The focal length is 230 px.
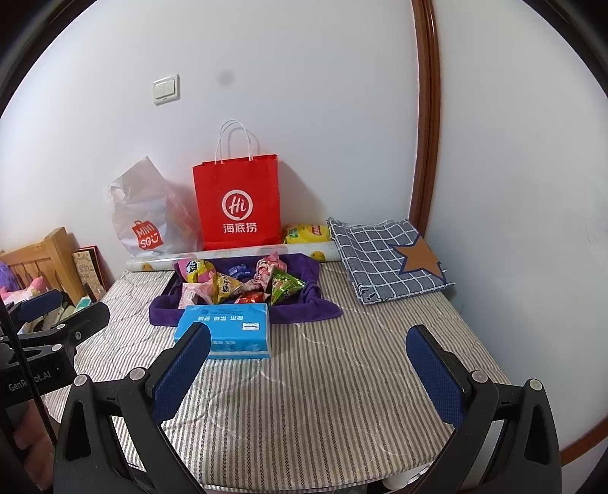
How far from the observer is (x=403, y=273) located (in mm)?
532

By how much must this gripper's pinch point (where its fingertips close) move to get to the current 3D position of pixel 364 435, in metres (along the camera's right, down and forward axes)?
(0.072, 0.197, 0.109)

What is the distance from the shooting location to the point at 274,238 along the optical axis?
0.640 meters

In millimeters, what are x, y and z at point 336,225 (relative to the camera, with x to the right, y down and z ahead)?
(75, -89, 632)

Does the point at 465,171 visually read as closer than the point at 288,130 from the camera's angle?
Yes

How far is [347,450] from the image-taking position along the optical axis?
0.220 metres

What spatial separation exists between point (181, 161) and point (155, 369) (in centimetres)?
70.6

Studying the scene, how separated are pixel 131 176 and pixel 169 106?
0.256 metres

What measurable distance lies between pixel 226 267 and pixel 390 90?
70.4 cm

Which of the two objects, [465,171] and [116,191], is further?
[465,171]

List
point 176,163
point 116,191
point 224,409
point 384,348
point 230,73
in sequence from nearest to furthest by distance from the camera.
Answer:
point 224,409 < point 384,348 < point 116,191 < point 230,73 < point 176,163

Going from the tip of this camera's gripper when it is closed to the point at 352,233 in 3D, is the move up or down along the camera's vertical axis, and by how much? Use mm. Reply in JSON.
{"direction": "up", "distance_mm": 108}

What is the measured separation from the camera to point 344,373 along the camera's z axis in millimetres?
332

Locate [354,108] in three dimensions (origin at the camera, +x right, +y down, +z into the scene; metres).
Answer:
(0.133, -0.440, 0.574)

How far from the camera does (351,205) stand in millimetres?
738

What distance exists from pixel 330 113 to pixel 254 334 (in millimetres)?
602

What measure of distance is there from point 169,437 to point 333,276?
1.610 ft

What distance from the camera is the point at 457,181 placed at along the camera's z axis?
1.758 feet

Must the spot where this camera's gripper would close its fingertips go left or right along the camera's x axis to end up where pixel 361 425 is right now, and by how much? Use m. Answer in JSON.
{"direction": "right", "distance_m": 0.070}

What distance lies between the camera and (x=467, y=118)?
42.6 cm

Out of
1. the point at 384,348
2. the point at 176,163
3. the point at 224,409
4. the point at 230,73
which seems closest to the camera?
the point at 224,409

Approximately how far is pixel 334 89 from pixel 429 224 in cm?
52.9

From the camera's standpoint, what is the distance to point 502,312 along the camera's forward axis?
15.43 inches

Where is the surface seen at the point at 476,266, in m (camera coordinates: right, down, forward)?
(0.431, 0.019, 0.491)

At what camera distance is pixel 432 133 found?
0.579 m

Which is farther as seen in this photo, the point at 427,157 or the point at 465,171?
the point at 427,157

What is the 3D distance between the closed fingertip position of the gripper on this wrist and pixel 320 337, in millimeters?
293
